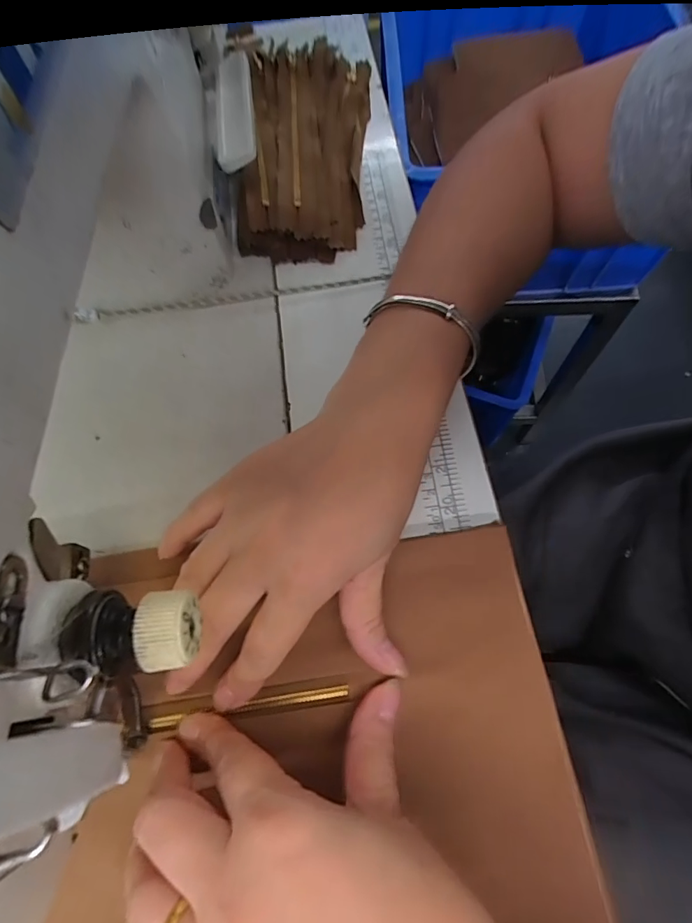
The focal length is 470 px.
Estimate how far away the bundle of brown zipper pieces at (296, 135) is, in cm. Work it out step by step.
Edge pixels: (306, 43), (303, 262)
Physical span ≈ 18.0 cm
Span in the image = √((306 − 303)² + (262 − 43)²) = 219 px
Depth = focal length × physical span / span in the image = 470 × 18.0 / 219 = 38.6 cm
